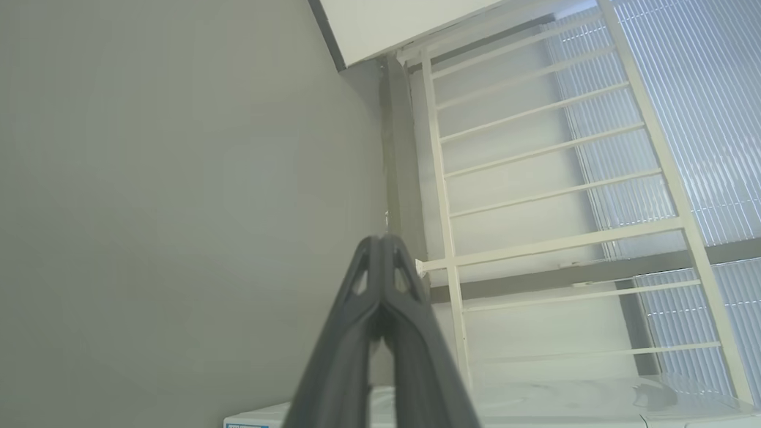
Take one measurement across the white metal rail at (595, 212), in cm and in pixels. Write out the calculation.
True size ≈ 72.8 cm
Edge pixels: (440, 269), (682, 182)
Apparent size = sqrt((682 - 440)^2 + (269 - 182)^2) = 257 px
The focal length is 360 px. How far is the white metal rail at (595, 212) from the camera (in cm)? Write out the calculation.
Distance = focal length * true size / apparent size = 360 * 72.8 / 257 = 102.0 cm
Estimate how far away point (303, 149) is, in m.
1.05
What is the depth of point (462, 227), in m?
1.24
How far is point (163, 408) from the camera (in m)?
0.55
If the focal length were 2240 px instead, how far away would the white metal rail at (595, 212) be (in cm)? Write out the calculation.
Distance = focal length * true size / apparent size = 2240 * 72.8 / 257 = 634.5 cm
